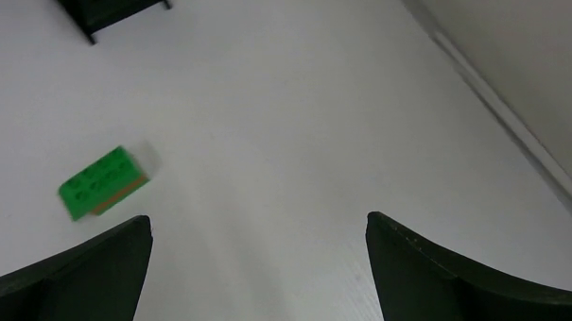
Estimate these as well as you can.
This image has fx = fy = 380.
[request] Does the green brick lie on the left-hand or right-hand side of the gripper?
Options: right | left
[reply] left
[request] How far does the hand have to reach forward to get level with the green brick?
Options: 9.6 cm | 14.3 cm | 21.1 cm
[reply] 14.3 cm
